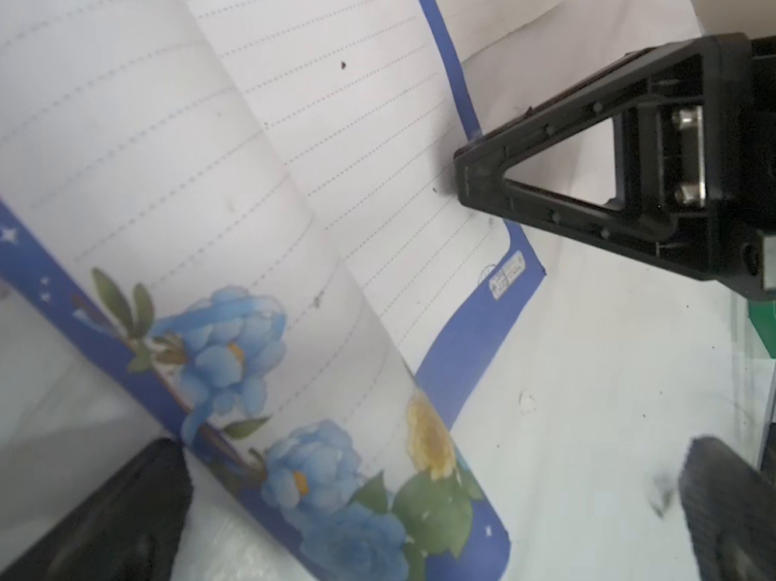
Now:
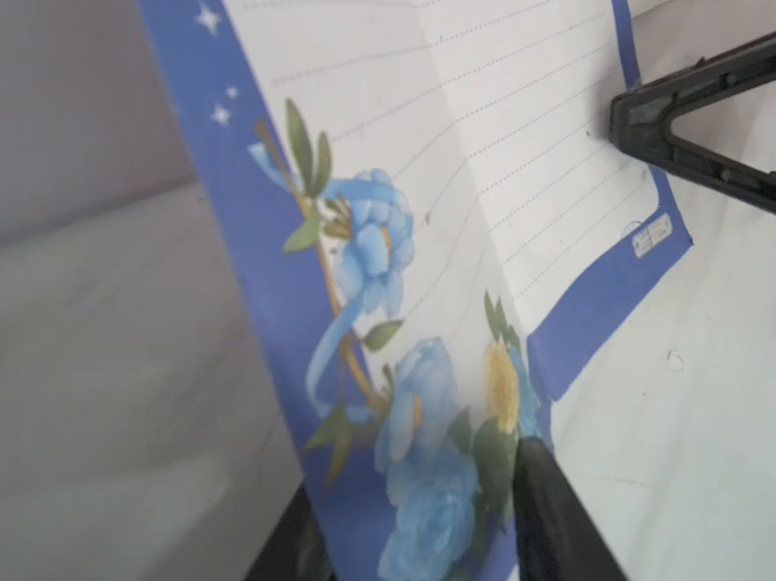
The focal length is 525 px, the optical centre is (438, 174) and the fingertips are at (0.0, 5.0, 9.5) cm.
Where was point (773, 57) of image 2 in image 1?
[582, 107]
